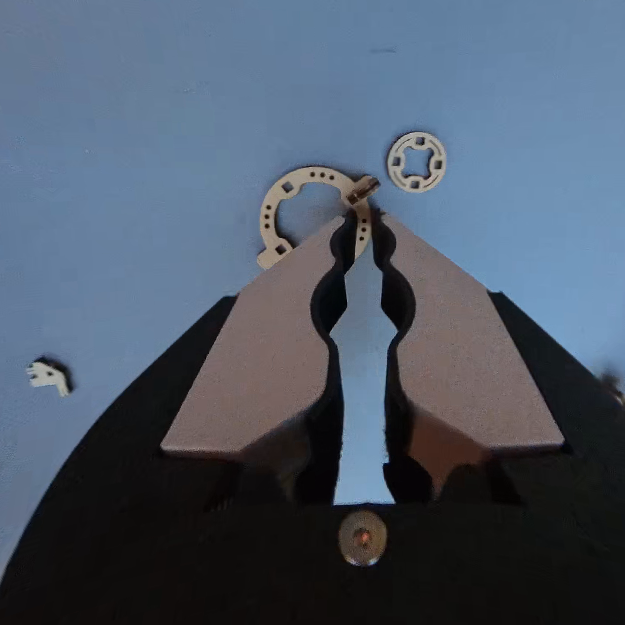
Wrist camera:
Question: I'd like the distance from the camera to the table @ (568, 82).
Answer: Its depth is about 12.6 centimetres.

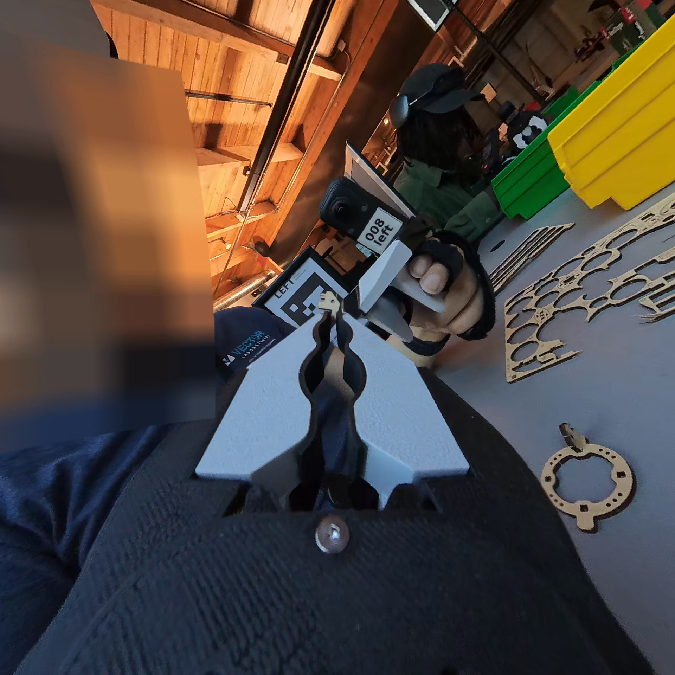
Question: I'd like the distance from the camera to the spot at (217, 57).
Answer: Its depth is about 285.6 centimetres.

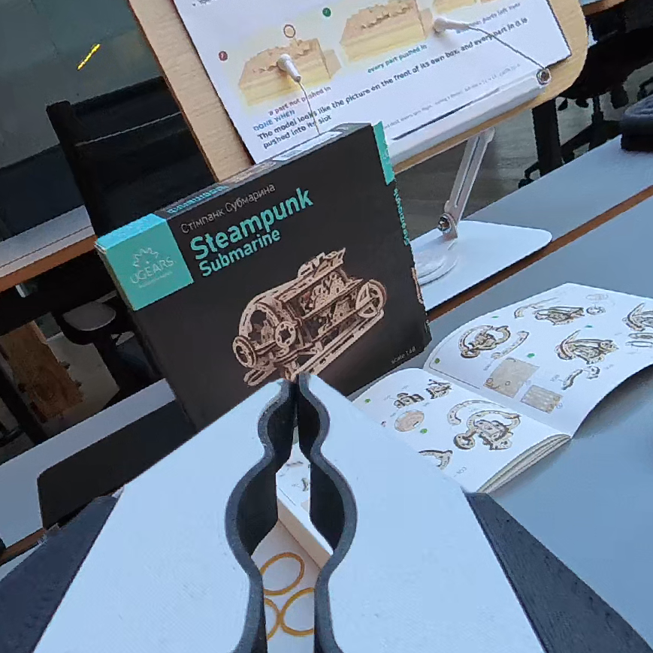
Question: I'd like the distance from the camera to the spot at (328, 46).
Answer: Its depth is about 49.4 centimetres.

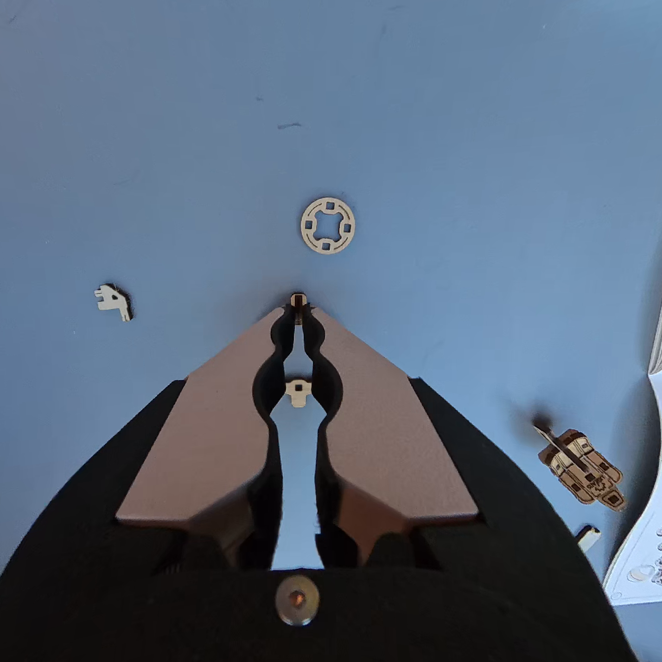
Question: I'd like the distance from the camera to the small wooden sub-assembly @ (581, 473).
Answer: Its depth is about 17.8 centimetres.

